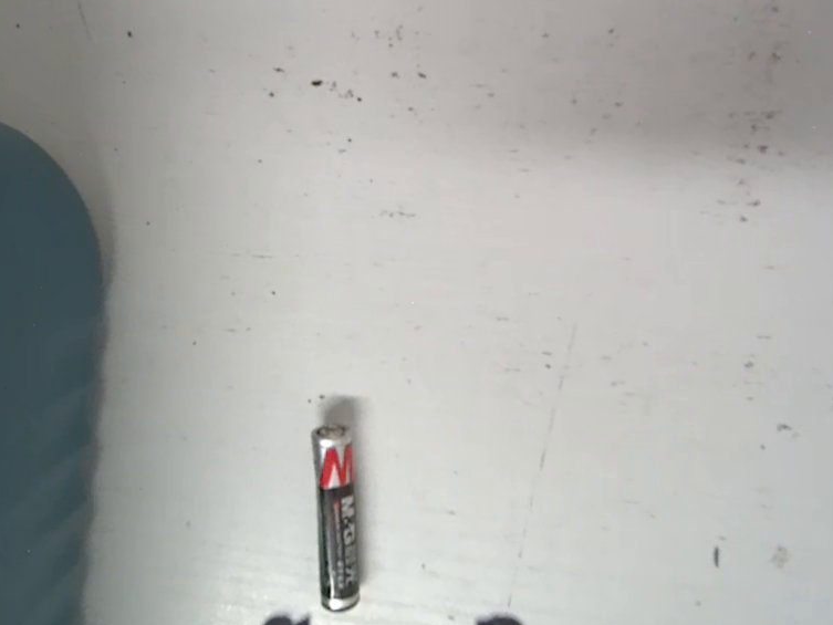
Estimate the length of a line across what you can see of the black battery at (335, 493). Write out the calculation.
Real size ≈ 4.4 cm
Edges: (332, 425), (341, 611)
Size in the image = √((341 - 332)² + (611 - 425)²) = 186 px
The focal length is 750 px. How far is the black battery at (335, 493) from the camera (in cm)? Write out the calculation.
Distance = focal length · real size / size in the image = 750 · 4.4 / 186 = 17.7 cm
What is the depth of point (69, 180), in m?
0.19
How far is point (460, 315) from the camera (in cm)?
18.4
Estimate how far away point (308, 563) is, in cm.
19.5
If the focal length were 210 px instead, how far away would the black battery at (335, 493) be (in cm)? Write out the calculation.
Distance = focal length · real size / size in the image = 210 · 4.4 / 186 = 5.0 cm
